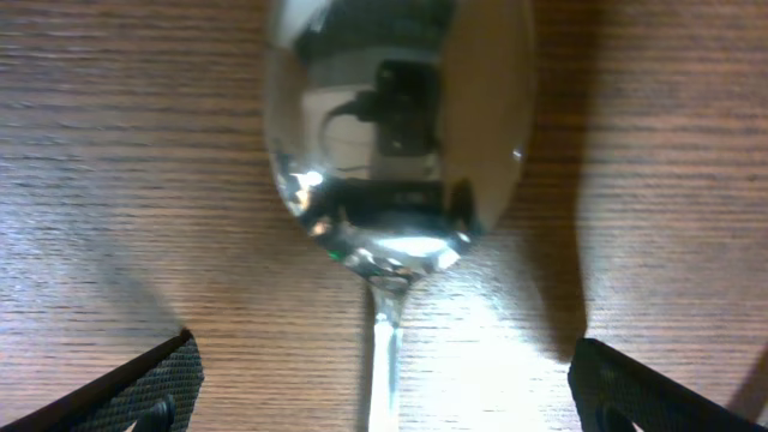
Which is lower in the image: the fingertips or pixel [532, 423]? Pixel [532, 423] is lower in the image.
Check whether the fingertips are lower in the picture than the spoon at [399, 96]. Yes.
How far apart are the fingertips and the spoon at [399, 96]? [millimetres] 64 mm from the fingertips.
